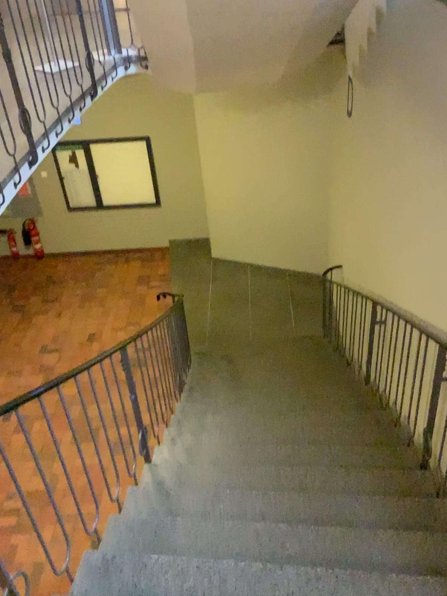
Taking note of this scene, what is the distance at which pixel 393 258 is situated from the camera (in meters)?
4.21

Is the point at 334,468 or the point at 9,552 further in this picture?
the point at 334,468

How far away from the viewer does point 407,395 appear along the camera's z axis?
3.74m

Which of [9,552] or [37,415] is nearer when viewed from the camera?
[9,552]

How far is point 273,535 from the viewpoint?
2.59 m

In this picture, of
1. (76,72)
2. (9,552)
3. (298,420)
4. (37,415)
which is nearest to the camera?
(9,552)

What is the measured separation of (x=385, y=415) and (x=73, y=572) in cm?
270

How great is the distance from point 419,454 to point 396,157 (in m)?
1.96

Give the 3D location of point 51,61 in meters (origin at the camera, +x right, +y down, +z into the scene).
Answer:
(-1.22, -1.68, 4.24)

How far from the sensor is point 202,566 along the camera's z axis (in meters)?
2.36

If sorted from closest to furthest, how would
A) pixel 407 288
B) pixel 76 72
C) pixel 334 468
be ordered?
pixel 334 468
pixel 407 288
pixel 76 72

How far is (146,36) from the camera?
4.17 metres

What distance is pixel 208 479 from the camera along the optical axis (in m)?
3.25

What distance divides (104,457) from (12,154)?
1927 mm

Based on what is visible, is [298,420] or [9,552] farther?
[298,420]

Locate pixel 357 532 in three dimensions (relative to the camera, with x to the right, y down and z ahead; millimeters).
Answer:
(594, 1043, 2608)

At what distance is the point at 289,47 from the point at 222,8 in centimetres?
108

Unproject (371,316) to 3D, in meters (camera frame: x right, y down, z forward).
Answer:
(1.20, 0.15, 4.77)

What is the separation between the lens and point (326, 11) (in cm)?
376

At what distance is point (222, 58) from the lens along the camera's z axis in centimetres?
449

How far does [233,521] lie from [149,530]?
39cm

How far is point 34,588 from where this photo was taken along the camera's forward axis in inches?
79.1

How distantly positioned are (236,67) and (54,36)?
1.40 meters
